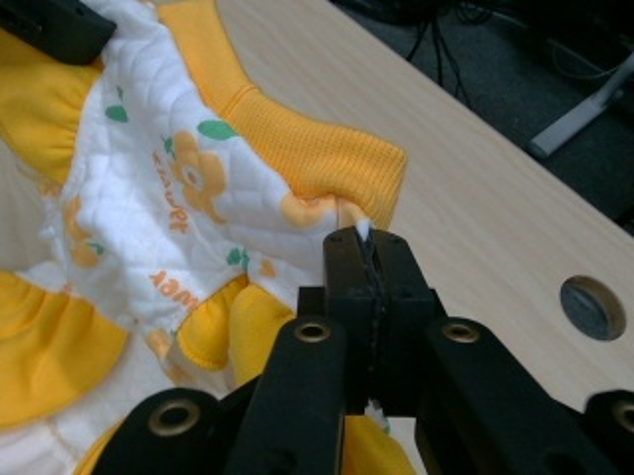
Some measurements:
From this vantage point, how far off is pixel (86, 56)? Reply in plain English.
Answer: The depth is 143 mm.
From this vantage point, how far off is pixel (496, 30)? Reply in plain English.
Answer: The depth is 1569 mm.
From this vantage point, how far off is pixel (506, 115)? Reply in plain English.
Answer: The depth is 1336 mm.
From this vantage point, how far off is pixel (535, 115)? Reply in plain English.
Answer: The depth is 1355 mm.
From this vantage point, how far off is pixel (629, 359)? Reply in plain English.
Answer: The depth is 287 mm.
From this vantage point, how far off is pixel (446, 412)? Reply in plain English.
Answer: The depth is 63 mm.
